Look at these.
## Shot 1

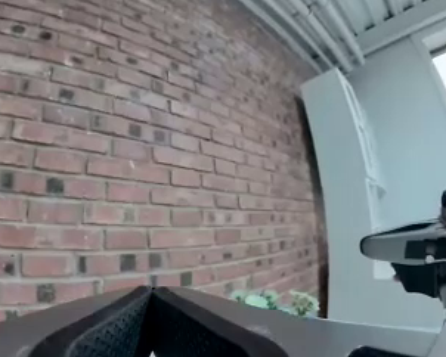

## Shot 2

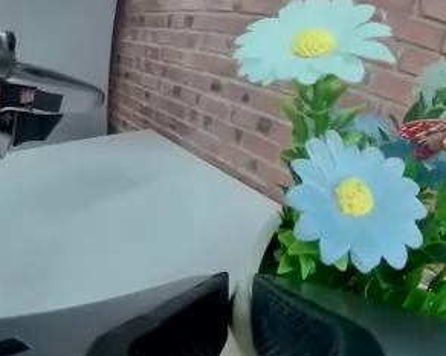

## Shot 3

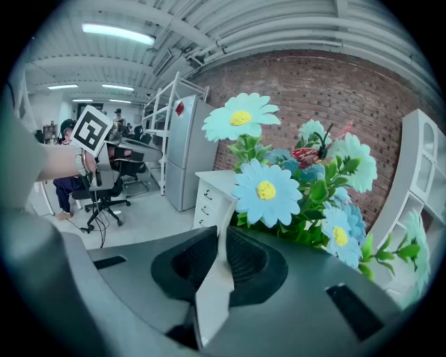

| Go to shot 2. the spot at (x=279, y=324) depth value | 8.7 cm |
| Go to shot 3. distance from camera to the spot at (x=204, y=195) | 100.3 cm |
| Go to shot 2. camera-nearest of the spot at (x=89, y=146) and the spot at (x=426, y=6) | the spot at (x=426, y=6) |
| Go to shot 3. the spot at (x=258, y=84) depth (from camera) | 103.5 cm |
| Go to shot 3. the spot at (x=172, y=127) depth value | 124.7 cm |
